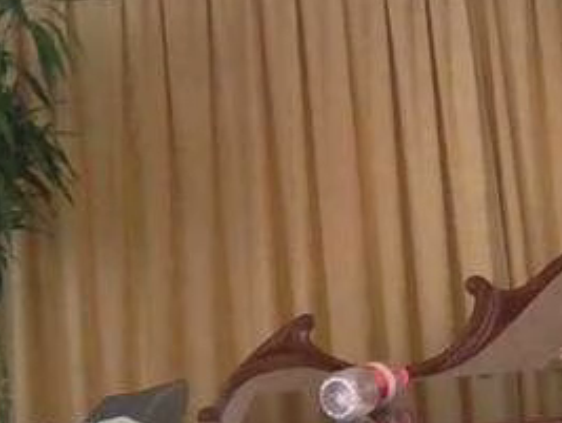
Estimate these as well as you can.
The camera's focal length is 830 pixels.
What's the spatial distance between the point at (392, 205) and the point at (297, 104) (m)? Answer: Roughly 0.53 meters.
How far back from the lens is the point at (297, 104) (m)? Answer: Close to 3.17 meters.
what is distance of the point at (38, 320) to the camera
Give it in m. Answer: Roughly 3.10 meters.
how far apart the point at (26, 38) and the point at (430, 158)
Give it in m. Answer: About 1.60 meters apart.
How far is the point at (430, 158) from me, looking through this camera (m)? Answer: The camera is 3.12 meters from the point at (430, 158).
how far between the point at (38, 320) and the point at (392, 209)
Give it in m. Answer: About 1.37 meters apart.
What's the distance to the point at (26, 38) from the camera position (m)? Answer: Around 3.20 meters.
